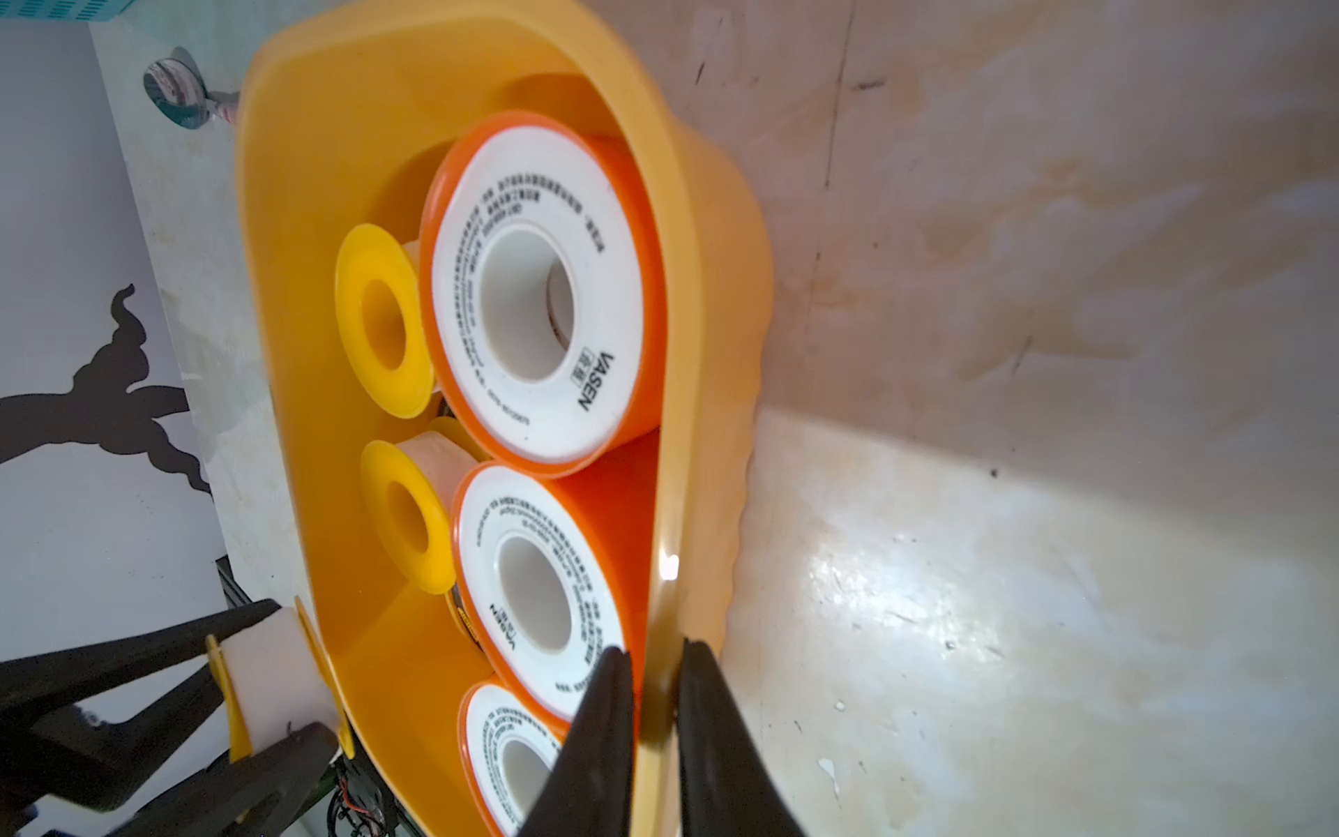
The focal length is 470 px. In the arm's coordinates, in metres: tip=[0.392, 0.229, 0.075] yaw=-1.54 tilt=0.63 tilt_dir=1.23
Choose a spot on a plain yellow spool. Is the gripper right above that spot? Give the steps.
Plain yellow spool: at (379, 318)
Spot straight below the gripper: (658, 674)
Error right in the picture ≈ -0.129 m
Error up in the picture ≈ 0.059 m
Picture right, in the arm's axes = (cos(yaw), sin(yaw)) = (cos(-1.54), sin(-1.54)) = (0.031, -1.000)
Picture up, in the arm's axes = (-sin(yaw), cos(yaw)) = (1.000, 0.031)
Move = error right × picture right + error up × picture up = -0.129 × (0.031, -1.000) + 0.059 × (1.000, 0.031) = (0.055, 0.131) m
Target = tip + move = (0.392, 0.229) + (0.055, 0.131) = (0.447, 0.360) m
Length of the move = √(0.055² + 0.131²) = 0.142 m
Lined up (within 0.02 m)? 0.142 ≥ 0.02, so no
